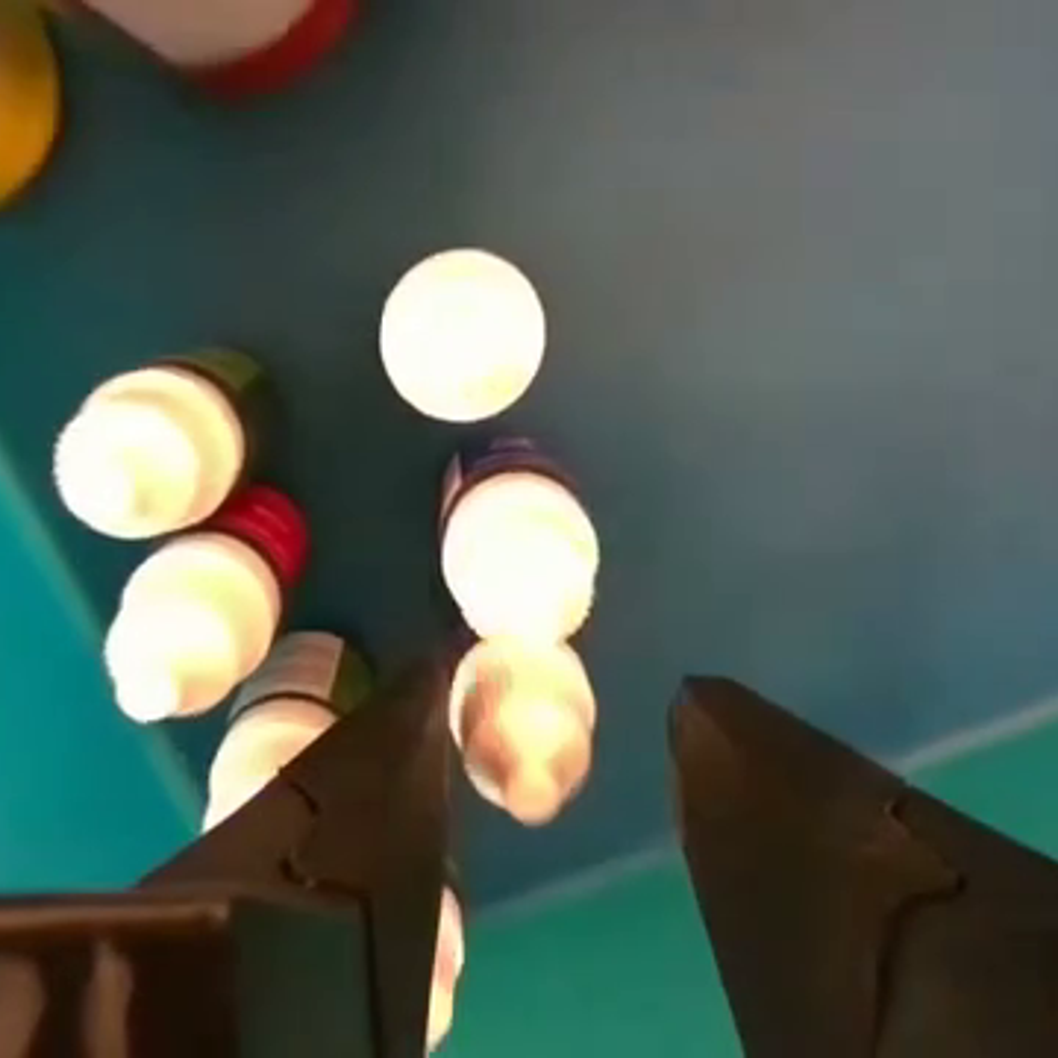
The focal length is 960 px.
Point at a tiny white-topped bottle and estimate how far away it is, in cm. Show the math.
Pixel: (518, 527)
Endpoints: (442, 540), (598, 540)
Size in the image = 598 − 442 = 156 px
Actual size ≈ 1.7 cm
Depth = focal length × actual size ÷ size in the image = 960 × 1.7 ÷ 156 = 10.5 cm
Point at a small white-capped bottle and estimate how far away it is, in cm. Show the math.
Pixel: (198, 612)
Endpoints: (155, 553), (261, 659)
Size in the image = √((261 − 155)² + (659 − 553)²) = 150 px
Actual size ≈ 1.7 cm
Depth = focal length × actual size ÷ size in the image = 960 × 1.7 ÷ 150 = 10.9 cm
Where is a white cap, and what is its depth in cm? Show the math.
Pixel: (465, 324)
Endpoints: (464, 251), (464, 421)
Size in the image = 421 − 251 = 170 px
Actual size ≈ 1.7 cm
Depth = focal length × actual size ÷ size in the image = 960 × 1.7 ÷ 170 = 9.6 cm
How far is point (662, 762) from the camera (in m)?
0.154
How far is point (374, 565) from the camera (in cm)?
14.3
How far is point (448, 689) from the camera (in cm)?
10.3
